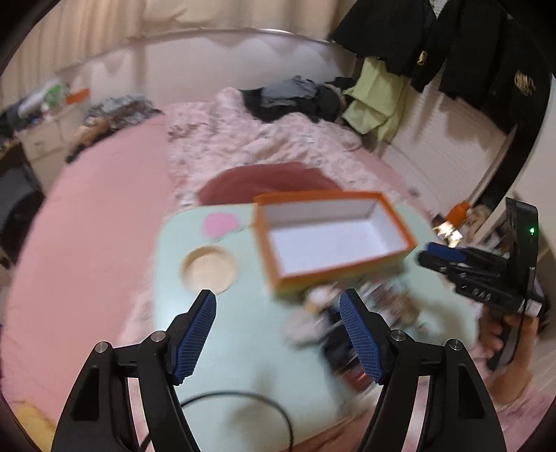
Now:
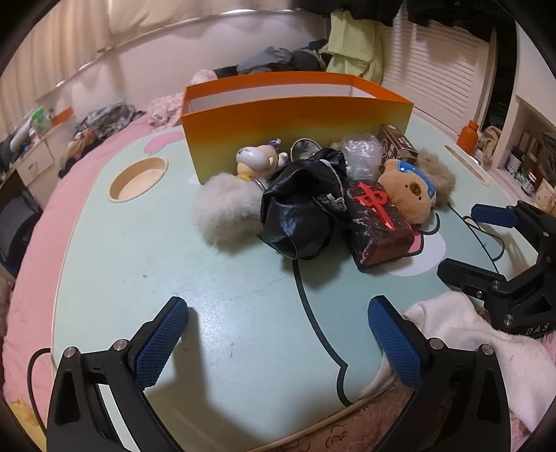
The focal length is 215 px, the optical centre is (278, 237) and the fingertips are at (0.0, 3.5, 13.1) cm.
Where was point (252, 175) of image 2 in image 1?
[316, 311]
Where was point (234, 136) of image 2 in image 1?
[304, 281]
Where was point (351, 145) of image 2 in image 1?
[370, 289]
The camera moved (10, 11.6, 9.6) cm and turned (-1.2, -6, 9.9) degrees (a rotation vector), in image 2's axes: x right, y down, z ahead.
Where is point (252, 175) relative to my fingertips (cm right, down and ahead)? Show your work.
In image 1: (316, 311)
Lens distortion: small
With the camera's turn undone = (316, 311) rotated by (1.2, 6, -9.9) degrees = (351, 298)
Disparity in y = 298 − 175 = 123 px
Pixels from centre = 298 − 237 = 61 px
Depth = (focal length × move down − pixels from centre × move ahead) / disparity = (215 × 11.6 − 61 × 9.6) / 123 = (2494 − 585.6) / 123 = 1908.4 / 123 = 15.5 cm
Right of the camera ≈ -1.9 cm
Down from the camera ≈ -4.6 cm
Offset = (right, down, depth) − fingertips = (-1.9, -4.6, 15.5) − (0.0, 3.5, 13.1) = (-1.9, -8.1, 2.4) cm
Between the fingers? no
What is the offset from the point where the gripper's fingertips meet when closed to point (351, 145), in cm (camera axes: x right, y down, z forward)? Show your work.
In image 1: (370, 289)
Lens distortion: too large to triangulate
Estimated depth ≈ 15.9 cm
Right of the camera ≈ 6.1 cm
Down from the camera ≈ -7.6 cm
Offset = (right, down, depth) − fingertips = (6.1, -7.6, 15.9) − (0.0, 3.5, 13.1) = (6.1, -11.1, 2.8) cm
Between the fingers? no
